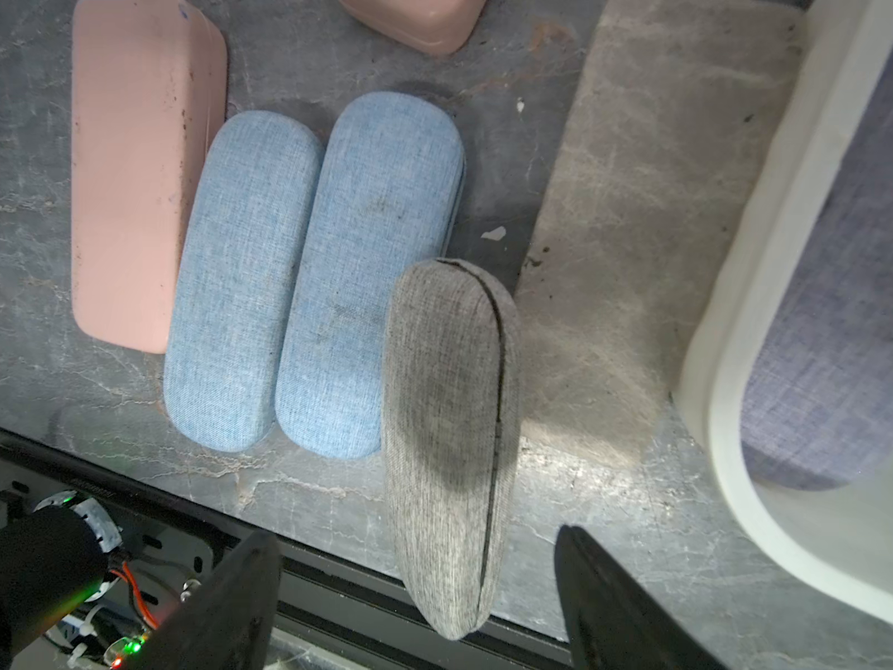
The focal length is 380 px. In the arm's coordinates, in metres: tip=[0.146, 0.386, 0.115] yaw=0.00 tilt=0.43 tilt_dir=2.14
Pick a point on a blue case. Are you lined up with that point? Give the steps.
Blue case: pixel (392, 171)
Spot straight below the gripper: (444, 480)
Error right in the picture ≈ -0.029 m
Error up in the picture ≈ 0.106 m
Picture right, in the arm's axes = (cos(yaw), sin(yaw)) = (cos(0.00), sin(0.00)) = (1.000, 0.000)
Picture up, in the arm's axes = (-sin(yaw), cos(yaw)) = (0.000, 1.000)
Move = error right × picture right + error up × picture up = -0.029 × (1.000, 0.000) + 0.106 × (0.000, 1.000) = (-0.029, 0.106) m
Goal = tip + move = (0.146, 0.386) + (-0.029, 0.106) = (0.117, 0.492) m
Length of the move = √((-0.029)² + 0.106²) = 0.110 m
Lined up (within 0.02 m)? 0.110 ≥ 0.02, so no
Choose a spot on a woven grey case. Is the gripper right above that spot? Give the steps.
Woven grey case: pixel (452, 412)
Spot straight below the gripper: (444, 480)
Error right in the picture ≈ 0.003 m
Error up in the picture ≈ 0.024 m
Picture right, in the arm's axes = (cos(yaw), sin(yaw)) = (cos(0.00), sin(0.00)) = (1.000, 0.000)
Picture up, in the arm's axes = (-sin(yaw), cos(yaw)) = (0.000, 1.000)
Move = error right × picture right + error up × picture up = 0.003 × (1.000, 0.000) + 0.024 × (0.000, 1.000) = (0.003, 0.024) m
Goal = tip + move = (0.146, 0.386) + (0.003, 0.024) = (0.149, 0.410) m
Length of the move = √(0.003² + 0.024²) = 0.024 m
Lined up (within 0.02 m)? 0.024 ≥ 0.02, so no
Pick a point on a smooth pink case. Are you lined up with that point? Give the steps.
Smooth pink case: pixel (147, 47)
Spot straight below the gripper: (444, 480)
Error right in the picture ≈ -0.150 m
Error up in the picture ≈ 0.167 m
Picture right, in the arm's axes = (cos(yaw), sin(yaw)) = (cos(0.00), sin(0.00)) = (1.000, 0.000)
Picture up, in the arm's axes = (-sin(yaw), cos(yaw)) = (0.000, 1.000)
Move = error right × picture right + error up × picture up = -0.150 × (1.000, 0.000) + 0.167 × (0.000, 1.000) = (-0.150, 0.167) m
Goal = tip + move = (0.146, 0.386) + (-0.150, 0.167) = (-0.004, 0.553) m
Length of the move = √((-0.150)² + 0.167²) = 0.224 m
Lined up (within 0.02 m)? 0.224 ≥ 0.02, so no
